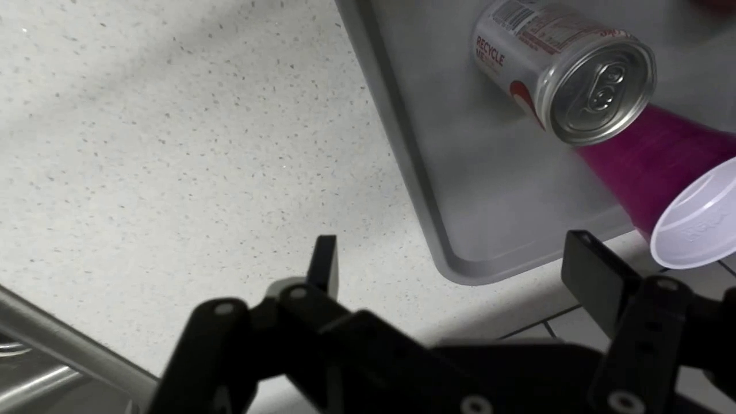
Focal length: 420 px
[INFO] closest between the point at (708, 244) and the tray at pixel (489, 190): point at (708, 244)
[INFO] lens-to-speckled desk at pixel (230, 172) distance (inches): 12.3
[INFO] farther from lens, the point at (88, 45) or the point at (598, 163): point at (598, 163)
